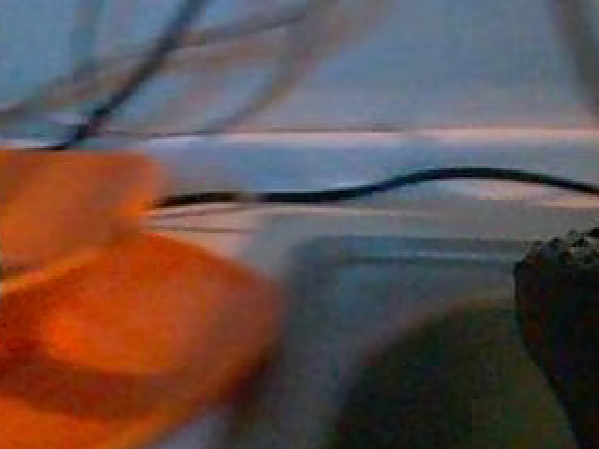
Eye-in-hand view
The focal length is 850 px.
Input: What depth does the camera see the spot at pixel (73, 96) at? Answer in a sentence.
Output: The spot at pixel (73, 96) appears at a camera distance of 0.461 meters.
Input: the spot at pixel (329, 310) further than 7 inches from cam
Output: yes
